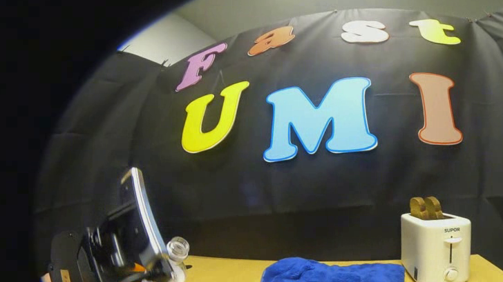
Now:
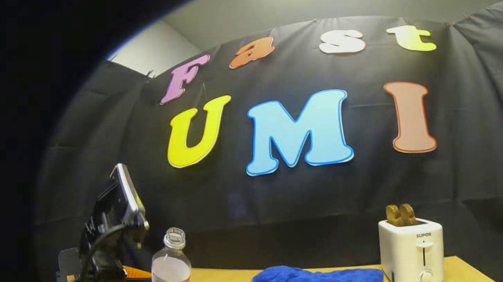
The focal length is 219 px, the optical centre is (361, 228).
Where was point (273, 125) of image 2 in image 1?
[293, 111]
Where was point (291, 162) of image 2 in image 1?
[311, 149]
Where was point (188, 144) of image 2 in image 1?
[204, 129]
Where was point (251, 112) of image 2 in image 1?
[270, 98]
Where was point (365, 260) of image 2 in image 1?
[385, 254]
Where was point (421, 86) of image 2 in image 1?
[447, 78]
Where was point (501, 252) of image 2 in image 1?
out of view
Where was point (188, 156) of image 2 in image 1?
[202, 141]
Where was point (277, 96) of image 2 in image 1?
[298, 83]
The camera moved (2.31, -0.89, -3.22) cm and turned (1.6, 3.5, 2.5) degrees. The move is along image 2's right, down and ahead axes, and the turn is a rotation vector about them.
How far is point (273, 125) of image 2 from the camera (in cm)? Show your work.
In image 1: (293, 111)
Lens distortion: too large to triangulate
Depth by eye ≈ 63.1 cm
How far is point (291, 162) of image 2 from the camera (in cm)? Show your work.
In image 1: (311, 149)
Lens distortion: too large to triangulate
Depth by eye ≈ 65.1 cm
